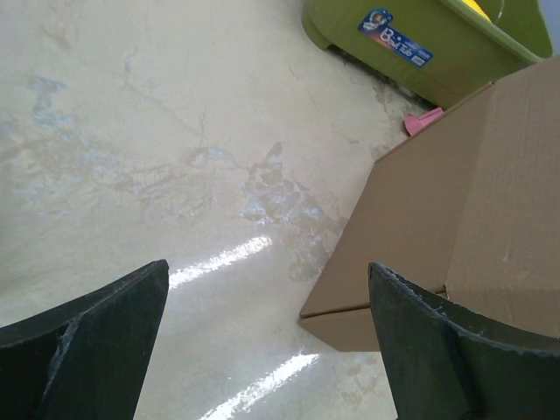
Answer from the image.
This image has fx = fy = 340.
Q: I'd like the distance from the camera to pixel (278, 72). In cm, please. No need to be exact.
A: 47 centimetres
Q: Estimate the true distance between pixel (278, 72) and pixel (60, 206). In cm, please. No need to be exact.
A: 32 centimetres
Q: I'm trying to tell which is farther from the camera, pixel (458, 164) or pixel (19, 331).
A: pixel (458, 164)
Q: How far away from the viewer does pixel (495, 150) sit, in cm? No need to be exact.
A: 26 centimetres
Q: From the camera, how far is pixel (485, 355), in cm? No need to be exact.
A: 6 centimetres
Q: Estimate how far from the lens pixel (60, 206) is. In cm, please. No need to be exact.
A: 29 centimetres
